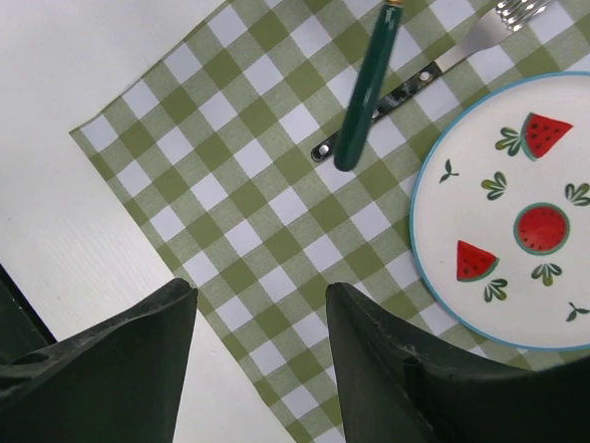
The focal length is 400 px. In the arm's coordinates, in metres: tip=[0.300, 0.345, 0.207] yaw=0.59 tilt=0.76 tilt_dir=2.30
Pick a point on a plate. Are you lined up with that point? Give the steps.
Plate: at (500, 216)
Where the gripper would land, going straight down: (292, 233)
Error right in the image ≈ 0.163 m
Error up in the image ≈ 0.017 m
Image right, in the arm's axes = (cos(yaw), sin(yaw)) = (cos(0.59), sin(0.59)) = (0.831, 0.556)
Image up, in the arm's axes = (-sin(yaw), cos(yaw)) = (-0.556, 0.831)
Move = error right * image right + error up * image up = 0.163 * (0.831, 0.556) + 0.017 * (-0.556, 0.831) = (0.126, 0.105) m
Target = tip + move = (0.300, 0.345) + (0.126, 0.105) = (0.426, 0.450) m
Length of the move = sqrt(0.126^2 + 0.105^2) = 0.164 m
Lined up (within 0.02 m)? 0.164 >= 0.02, so no
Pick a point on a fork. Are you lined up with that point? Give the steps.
Fork: at (511, 15)
Where the gripper would land, going straight down: (292, 233)
Error right in the image ≈ 0.162 m
Error up in the image ≈ 0.167 m
Image right, in the arm's axes = (cos(yaw), sin(yaw)) = (cos(0.59), sin(0.59)) = (0.831, 0.556)
Image up, in the arm's axes = (-sin(yaw), cos(yaw)) = (-0.556, 0.831)
Move = error right * image right + error up * image up = 0.162 * (0.831, 0.556) + 0.167 * (-0.556, 0.831) = (0.042, 0.229) m
Target = tip + move = (0.300, 0.345) + (0.042, 0.229) = (0.342, 0.574) m
Length of the move = sqrt(0.042^2 + 0.229^2) = 0.233 m
Lined up (within 0.02 m)? 0.233 >= 0.02, so no
